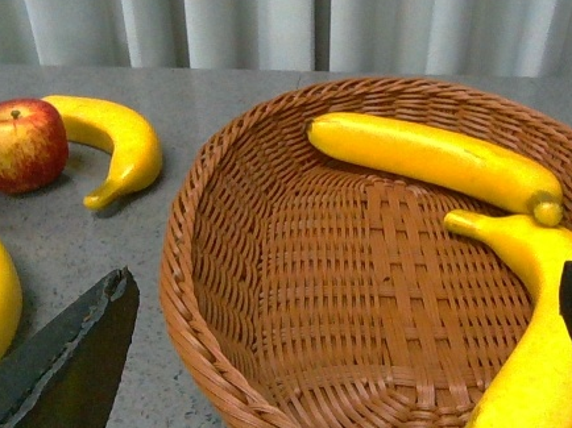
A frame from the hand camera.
Operator: Which side of the curved banana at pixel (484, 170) needs a block so the apple can't slide sideways into it, right or left, from the camera's view?
Robot: left
Operator: In which direction, right or left, would the apple travel across the frame if it were taken away from the middle?
Robot: left
